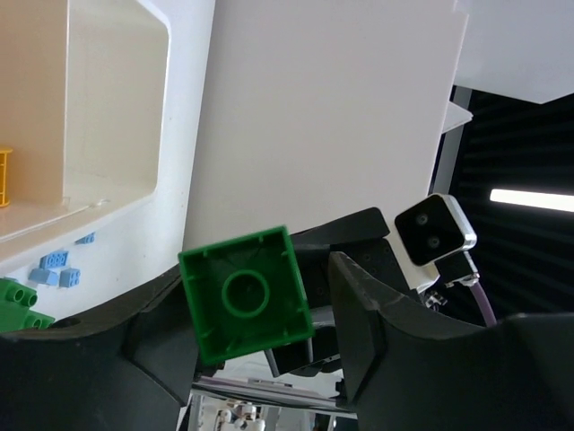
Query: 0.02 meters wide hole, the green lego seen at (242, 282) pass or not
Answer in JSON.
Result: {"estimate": false}
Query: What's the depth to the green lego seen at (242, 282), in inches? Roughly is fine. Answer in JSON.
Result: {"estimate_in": 4}
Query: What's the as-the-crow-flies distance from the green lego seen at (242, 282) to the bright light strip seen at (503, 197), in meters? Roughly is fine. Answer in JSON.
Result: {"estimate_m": 3.48}
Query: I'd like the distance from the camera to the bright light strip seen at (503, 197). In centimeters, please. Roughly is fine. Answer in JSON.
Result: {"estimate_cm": 303}
